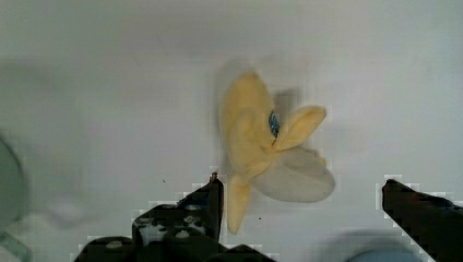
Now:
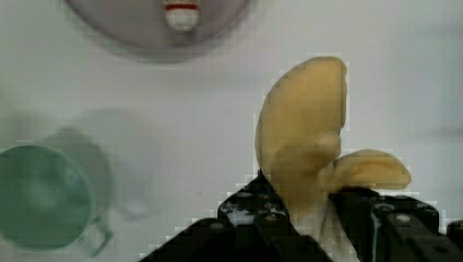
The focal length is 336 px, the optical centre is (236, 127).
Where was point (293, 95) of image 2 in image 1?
moved
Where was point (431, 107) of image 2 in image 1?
out of view
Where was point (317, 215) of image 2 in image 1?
moved
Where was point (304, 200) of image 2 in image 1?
moved
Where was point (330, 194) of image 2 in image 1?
moved
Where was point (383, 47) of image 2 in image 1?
out of view
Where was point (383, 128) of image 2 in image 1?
out of view
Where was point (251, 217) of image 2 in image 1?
on the gripper
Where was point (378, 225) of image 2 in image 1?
on the gripper
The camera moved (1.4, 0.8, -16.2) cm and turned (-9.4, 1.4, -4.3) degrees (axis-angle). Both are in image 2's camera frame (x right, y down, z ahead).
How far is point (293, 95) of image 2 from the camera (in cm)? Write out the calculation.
Same point in image 1: it moved, so can't triangulate
Estimated depth ≈ 15.1 cm
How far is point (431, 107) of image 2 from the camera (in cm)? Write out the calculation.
Same point in image 1: out of view, so can't triangulate
Estimated depth ≈ 41.9 cm
